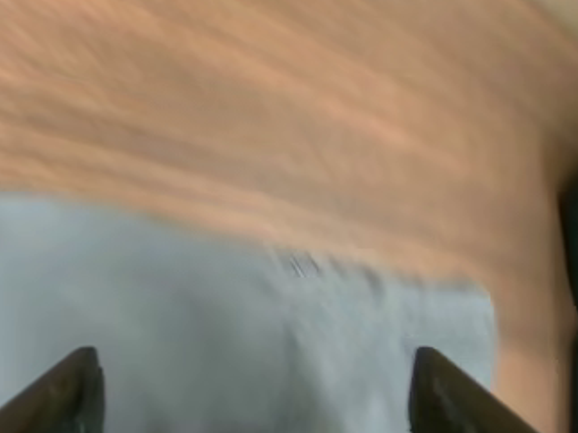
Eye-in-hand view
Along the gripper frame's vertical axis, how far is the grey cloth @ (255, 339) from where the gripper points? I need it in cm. down 11.2 centimetres
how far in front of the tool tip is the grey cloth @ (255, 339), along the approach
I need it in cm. 13.3 centimetres
